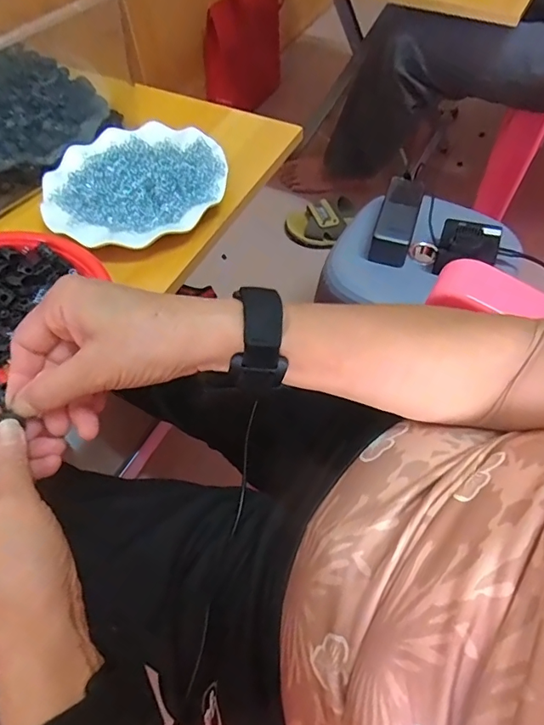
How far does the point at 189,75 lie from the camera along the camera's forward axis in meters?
1.340

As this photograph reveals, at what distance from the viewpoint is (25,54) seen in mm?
605

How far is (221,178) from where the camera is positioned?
1.576 ft

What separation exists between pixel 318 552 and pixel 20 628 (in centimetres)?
16.8

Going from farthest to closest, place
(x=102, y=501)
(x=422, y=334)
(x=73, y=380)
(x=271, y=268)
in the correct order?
(x=271, y=268)
(x=102, y=501)
(x=422, y=334)
(x=73, y=380)

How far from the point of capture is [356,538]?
29.2cm

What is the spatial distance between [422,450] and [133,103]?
0.545 m

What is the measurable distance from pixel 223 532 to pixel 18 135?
47.2cm

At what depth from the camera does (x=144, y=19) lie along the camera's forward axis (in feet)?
3.796

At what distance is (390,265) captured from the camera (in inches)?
27.96

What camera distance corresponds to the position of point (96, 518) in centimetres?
40.4

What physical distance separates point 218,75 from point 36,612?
4.907 feet

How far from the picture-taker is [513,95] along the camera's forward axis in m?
0.856

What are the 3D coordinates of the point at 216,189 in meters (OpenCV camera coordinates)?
(-0.055, -0.170, 0.478)

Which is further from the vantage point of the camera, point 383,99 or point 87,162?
point 383,99

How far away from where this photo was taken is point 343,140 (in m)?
1.119

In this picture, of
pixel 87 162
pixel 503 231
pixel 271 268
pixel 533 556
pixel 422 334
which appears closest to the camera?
pixel 533 556

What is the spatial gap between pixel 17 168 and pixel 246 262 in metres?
0.527

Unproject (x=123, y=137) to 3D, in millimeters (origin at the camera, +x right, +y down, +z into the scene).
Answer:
(-163, -247, 532)

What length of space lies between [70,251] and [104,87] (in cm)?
28.5

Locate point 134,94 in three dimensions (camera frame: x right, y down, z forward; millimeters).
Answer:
(-170, -331, 599)

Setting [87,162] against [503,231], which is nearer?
[87,162]

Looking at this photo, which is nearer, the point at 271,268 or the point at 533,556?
the point at 533,556
